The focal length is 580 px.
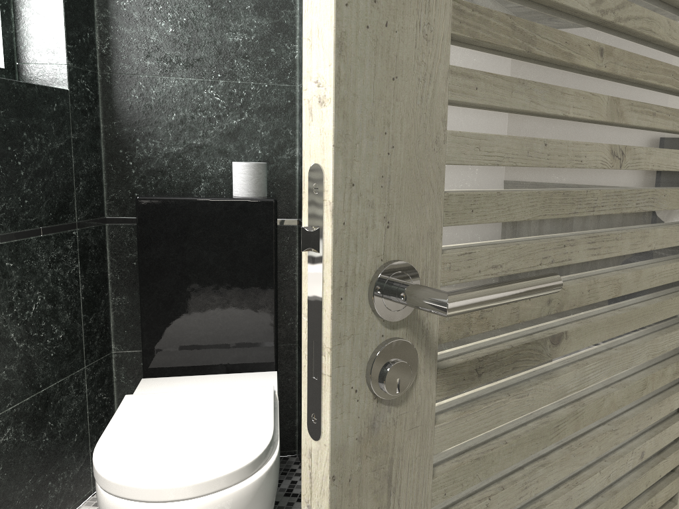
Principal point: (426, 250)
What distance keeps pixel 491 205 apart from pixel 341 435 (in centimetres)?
30

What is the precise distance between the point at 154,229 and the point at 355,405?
1.80 m

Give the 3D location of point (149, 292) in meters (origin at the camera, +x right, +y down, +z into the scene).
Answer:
(-1.02, 0.16, 2.13)

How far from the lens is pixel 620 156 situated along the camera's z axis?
85cm

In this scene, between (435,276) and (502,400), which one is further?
(502,400)

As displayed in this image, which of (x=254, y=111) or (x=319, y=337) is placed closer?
(x=319, y=337)

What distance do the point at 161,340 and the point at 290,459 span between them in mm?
822

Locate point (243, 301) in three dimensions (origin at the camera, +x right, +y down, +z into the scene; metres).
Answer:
(-0.70, 0.20, 2.22)

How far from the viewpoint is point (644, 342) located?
1.00 metres

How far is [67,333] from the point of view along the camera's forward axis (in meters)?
2.08

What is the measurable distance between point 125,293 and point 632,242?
6.91 feet

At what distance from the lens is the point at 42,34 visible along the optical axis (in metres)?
2.01

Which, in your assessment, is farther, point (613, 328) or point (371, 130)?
point (613, 328)

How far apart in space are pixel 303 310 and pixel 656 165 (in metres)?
0.64

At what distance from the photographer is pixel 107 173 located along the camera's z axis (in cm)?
225

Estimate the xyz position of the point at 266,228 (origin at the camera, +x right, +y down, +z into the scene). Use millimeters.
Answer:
(-608, -83, 2199)

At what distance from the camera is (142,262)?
2.11 meters

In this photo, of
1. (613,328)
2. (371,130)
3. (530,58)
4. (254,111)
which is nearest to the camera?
(371,130)

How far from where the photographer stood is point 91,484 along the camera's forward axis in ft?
7.44

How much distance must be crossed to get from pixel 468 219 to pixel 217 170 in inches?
76.7

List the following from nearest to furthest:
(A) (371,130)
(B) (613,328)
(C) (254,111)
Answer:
(A) (371,130)
(B) (613,328)
(C) (254,111)

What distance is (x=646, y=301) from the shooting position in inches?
39.9

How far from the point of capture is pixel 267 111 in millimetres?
2361
